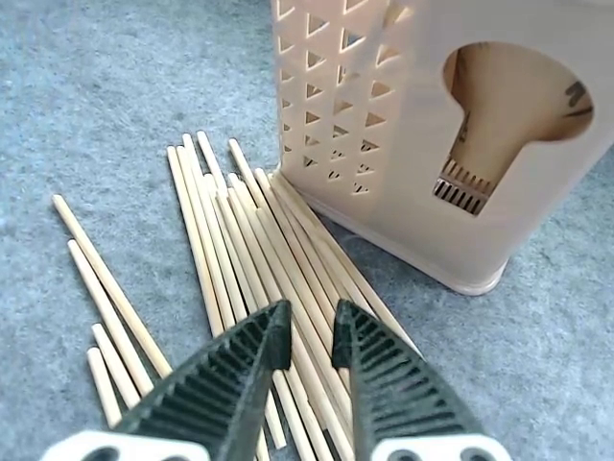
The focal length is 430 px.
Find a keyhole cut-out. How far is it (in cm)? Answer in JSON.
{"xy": [519, 96], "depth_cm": 14.7}
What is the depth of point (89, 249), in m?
0.230
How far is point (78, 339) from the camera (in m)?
0.208
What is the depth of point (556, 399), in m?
0.205
